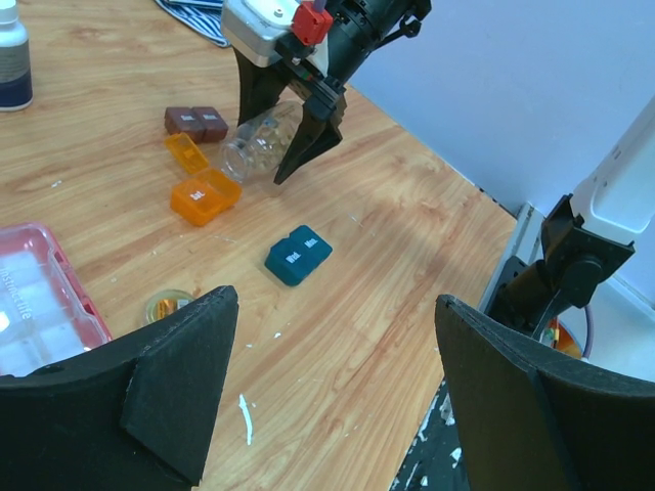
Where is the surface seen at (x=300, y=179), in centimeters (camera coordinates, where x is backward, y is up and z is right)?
(-47.0, 8.2, -3.9)

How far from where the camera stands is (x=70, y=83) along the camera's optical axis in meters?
0.40

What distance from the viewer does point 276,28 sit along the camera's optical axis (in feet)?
0.82

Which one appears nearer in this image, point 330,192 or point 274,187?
point 274,187

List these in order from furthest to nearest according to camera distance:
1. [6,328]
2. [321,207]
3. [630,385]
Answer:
[321,207] → [6,328] → [630,385]

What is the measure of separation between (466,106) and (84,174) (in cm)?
61.6

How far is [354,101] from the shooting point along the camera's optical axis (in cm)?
67.5

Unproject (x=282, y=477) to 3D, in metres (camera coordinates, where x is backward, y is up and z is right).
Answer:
(-0.260, -0.150, -0.033)

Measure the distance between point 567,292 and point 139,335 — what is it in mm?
422

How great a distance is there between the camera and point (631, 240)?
36.9cm

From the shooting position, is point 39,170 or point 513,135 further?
point 513,135

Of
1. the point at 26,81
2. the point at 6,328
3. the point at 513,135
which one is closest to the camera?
the point at 6,328

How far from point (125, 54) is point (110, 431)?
20.78 inches

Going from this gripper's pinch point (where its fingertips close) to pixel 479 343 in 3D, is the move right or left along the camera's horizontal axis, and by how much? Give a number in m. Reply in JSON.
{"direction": "right", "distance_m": 0.038}

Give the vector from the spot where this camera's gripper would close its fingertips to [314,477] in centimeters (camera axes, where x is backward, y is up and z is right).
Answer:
(-11.9, -13.6, -1.2)

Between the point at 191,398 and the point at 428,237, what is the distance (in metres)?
0.44

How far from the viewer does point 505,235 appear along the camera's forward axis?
0.61 metres

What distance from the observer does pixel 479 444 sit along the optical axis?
0.10 m

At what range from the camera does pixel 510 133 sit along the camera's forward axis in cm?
69.6

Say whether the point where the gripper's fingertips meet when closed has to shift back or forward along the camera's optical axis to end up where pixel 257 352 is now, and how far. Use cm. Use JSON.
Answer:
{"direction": "forward", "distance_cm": 15.9}

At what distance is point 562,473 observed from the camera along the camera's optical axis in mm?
66

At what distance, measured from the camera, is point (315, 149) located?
0.39 m

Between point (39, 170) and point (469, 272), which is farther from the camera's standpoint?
point (469, 272)

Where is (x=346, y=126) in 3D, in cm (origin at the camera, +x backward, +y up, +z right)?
(-60.5, 18.6, 1.9)

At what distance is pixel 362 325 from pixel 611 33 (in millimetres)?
568

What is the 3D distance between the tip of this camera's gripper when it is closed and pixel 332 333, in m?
0.21

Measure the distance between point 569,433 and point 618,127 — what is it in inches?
28.29
